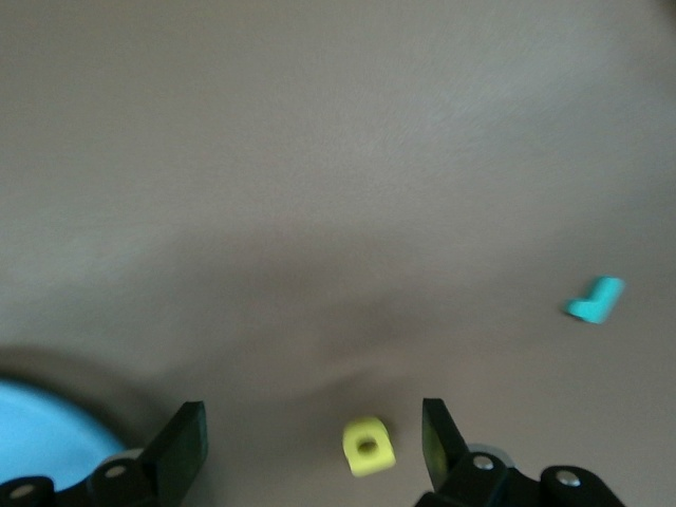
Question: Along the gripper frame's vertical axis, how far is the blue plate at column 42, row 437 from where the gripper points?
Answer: Down: 3.3 centimeters

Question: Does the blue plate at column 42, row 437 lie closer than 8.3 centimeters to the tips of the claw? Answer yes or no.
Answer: No

